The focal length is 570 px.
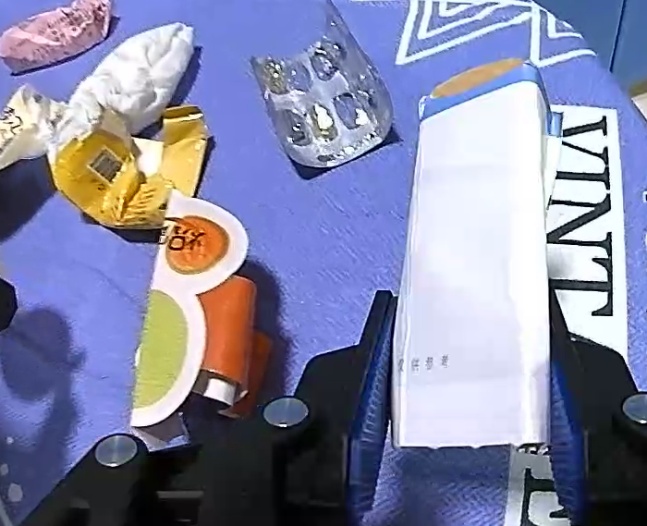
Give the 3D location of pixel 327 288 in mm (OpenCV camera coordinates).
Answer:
(1, 9, 195)

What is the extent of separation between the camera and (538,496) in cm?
14.7

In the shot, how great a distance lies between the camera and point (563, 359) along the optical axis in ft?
0.289

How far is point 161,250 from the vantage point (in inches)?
6.84

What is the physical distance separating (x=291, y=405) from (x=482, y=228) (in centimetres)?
4.9

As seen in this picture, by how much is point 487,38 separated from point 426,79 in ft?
0.127

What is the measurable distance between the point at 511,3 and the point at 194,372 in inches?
8.65

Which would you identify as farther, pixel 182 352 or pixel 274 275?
pixel 274 275

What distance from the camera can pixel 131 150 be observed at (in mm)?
234

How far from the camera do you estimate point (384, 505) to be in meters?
0.158

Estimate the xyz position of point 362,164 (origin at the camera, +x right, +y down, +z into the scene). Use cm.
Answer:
(1.5, -3.8, 21.8)

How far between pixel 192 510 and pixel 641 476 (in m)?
0.063

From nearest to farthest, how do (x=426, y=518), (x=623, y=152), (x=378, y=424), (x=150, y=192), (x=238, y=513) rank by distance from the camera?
(x=238, y=513) → (x=378, y=424) → (x=426, y=518) → (x=623, y=152) → (x=150, y=192)

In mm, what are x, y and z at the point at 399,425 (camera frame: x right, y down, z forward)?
(13, 30, 99)

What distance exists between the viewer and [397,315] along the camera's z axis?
10.9cm

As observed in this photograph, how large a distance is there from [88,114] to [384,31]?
142mm

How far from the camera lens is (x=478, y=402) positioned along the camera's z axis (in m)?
0.092

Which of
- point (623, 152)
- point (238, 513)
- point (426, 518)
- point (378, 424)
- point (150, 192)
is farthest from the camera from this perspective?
point (150, 192)

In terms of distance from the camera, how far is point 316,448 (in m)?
0.082

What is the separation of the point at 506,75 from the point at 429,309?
5.4 centimetres

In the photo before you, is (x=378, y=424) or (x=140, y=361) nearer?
(x=378, y=424)

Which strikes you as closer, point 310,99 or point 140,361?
point 140,361

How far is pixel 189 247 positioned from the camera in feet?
0.563
